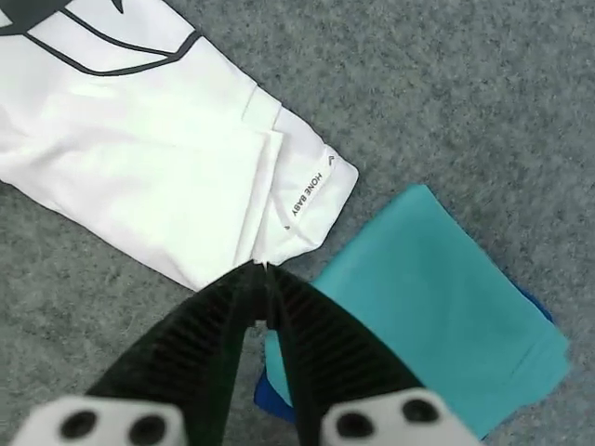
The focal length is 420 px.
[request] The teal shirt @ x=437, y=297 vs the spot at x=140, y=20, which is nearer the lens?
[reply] The spot at x=140, y=20
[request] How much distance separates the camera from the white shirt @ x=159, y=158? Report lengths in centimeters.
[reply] 23.2 centimeters
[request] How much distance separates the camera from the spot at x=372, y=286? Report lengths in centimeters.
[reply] 24.3 centimeters
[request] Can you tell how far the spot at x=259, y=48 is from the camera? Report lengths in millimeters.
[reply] 234 millimeters
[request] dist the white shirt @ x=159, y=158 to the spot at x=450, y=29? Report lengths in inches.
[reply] 7.4 inches
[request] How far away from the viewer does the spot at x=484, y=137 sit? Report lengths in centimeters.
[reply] 27.6 centimeters
